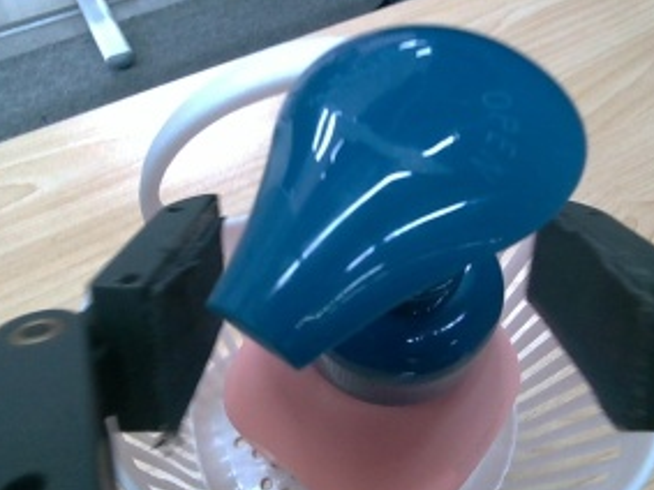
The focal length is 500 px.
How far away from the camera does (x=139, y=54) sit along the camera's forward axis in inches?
51.44

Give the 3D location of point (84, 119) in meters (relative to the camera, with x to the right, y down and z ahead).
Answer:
(-0.139, -0.073, 0.292)

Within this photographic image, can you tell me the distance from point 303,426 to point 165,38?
143.0 cm

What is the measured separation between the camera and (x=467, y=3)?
0.35 meters

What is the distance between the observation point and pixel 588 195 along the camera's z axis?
0.26 meters

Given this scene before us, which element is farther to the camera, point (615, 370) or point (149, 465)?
point (149, 465)

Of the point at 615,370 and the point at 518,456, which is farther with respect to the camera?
the point at 518,456

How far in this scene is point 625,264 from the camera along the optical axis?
0.247 feet

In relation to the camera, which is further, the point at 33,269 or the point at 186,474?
the point at 33,269

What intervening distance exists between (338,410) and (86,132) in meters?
0.25

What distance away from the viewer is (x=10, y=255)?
0.24 m

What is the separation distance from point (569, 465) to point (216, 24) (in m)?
1.43

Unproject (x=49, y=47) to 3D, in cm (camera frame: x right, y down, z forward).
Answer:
(-71.7, -51.3, 131.3)

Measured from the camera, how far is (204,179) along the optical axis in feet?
0.88

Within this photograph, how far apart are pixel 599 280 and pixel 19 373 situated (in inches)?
3.31

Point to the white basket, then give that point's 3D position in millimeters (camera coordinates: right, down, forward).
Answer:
(595, 447), at (106, 80, 193)

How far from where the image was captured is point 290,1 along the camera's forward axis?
4.721ft

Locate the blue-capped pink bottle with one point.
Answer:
(400,227)

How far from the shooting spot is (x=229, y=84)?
0.10 meters
